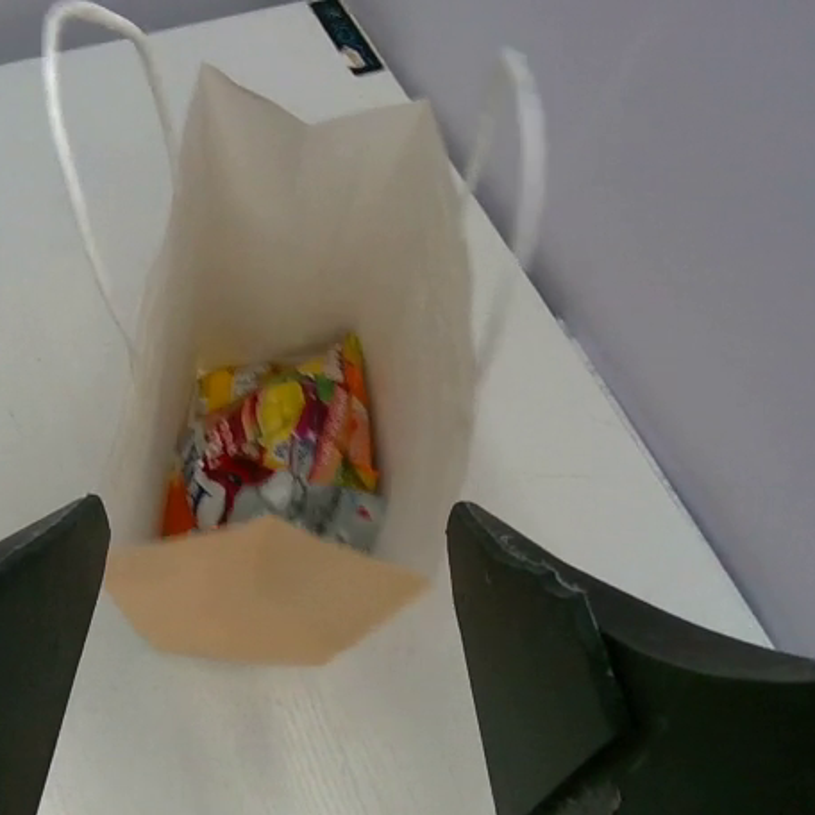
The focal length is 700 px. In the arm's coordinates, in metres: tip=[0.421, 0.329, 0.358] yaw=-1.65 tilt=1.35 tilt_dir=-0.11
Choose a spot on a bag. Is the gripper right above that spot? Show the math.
Bag: pixel (311, 233)
Where the gripper would land: (225, 692)
Error right in the image ≈ 0.026 m
Error up in the image ≈ 0.198 m
Image right, in the arm's axes = (cos(yaw), sin(yaw)) = (cos(-1.65), sin(-1.65)) = (-0.079, -0.997)
Image up, in the arm's axes = (-sin(yaw), cos(yaw)) = (0.997, -0.079)
Move = error right × image right + error up × image up = 0.026 × (-0.079, -0.997) + 0.198 × (0.997, -0.079) = (0.195, -0.042) m
Target = tip + move = (0.421, 0.329) + (0.195, -0.042) = (0.616, 0.287) m
Length of the move = √(0.195² + (-0.042)²) = 0.199 m
Lined up (within 0.02 m)? 0.199 ≥ 0.02, so no
